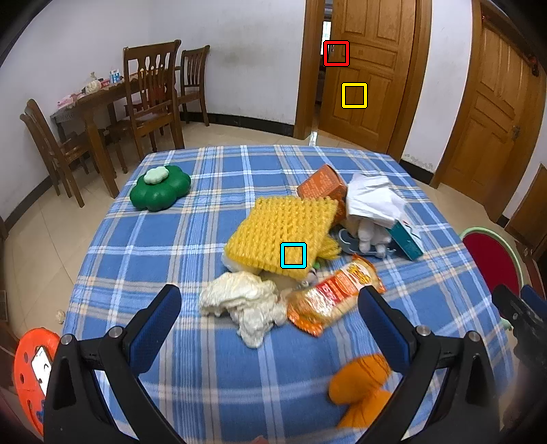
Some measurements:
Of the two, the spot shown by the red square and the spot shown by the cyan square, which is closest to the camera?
The spot shown by the cyan square is nearer the lens.
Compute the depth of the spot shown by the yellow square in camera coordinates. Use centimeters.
157.9 centimetres from the camera.
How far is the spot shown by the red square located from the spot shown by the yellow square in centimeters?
46.1 centimetres
